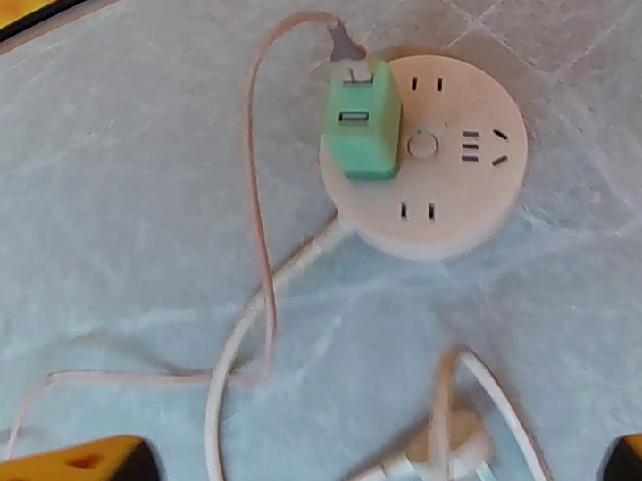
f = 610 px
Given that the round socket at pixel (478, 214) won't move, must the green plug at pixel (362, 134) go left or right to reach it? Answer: right
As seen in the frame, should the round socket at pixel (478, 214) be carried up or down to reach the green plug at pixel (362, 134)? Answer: up
